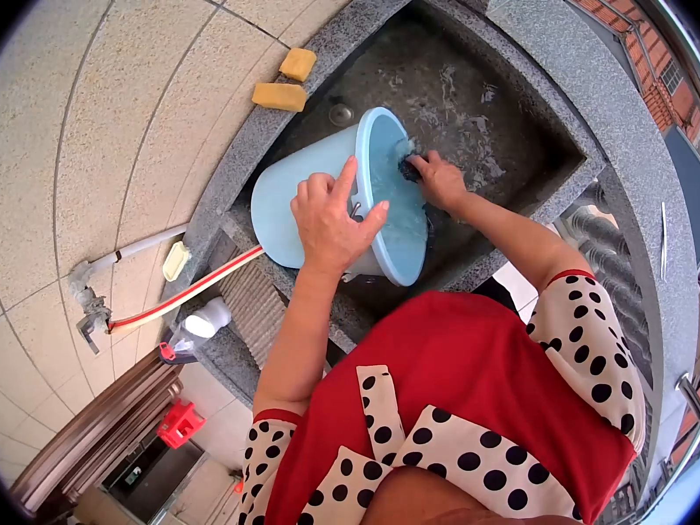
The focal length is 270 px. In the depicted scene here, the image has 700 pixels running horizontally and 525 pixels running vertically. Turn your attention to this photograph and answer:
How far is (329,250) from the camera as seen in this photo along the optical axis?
12.74 inches

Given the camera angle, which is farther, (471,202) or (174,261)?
(174,261)

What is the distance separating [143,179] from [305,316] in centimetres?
38.7

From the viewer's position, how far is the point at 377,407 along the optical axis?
22.9 centimetres

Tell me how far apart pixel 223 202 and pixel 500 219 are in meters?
0.547

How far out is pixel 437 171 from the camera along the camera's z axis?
0.450 metres

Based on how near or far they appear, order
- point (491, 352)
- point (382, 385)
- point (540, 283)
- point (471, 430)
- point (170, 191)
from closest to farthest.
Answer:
1. point (471, 430)
2. point (491, 352)
3. point (382, 385)
4. point (540, 283)
5. point (170, 191)

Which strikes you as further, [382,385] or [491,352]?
[382,385]

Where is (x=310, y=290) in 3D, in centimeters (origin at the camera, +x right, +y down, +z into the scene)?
(-4.8, 3.5, 33.0)

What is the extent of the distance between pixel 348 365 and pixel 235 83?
19.18 inches

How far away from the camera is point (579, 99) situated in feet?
0.898

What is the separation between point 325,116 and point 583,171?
58.8 centimetres

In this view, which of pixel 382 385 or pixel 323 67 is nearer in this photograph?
pixel 382 385

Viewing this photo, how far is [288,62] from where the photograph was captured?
375 mm

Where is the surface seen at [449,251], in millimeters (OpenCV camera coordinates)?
(246, -28, 636)

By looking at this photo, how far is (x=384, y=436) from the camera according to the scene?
0.650 feet

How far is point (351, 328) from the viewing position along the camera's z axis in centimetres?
61.2

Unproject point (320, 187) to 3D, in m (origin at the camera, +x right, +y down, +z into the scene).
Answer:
(-0.038, -0.094, 0.329)

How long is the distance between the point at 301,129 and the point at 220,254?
0.470 metres

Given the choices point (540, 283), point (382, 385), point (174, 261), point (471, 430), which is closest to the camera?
point (471, 430)

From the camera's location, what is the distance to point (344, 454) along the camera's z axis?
19.1 cm

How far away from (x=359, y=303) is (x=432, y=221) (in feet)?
0.973

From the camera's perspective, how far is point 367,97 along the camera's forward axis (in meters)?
0.555
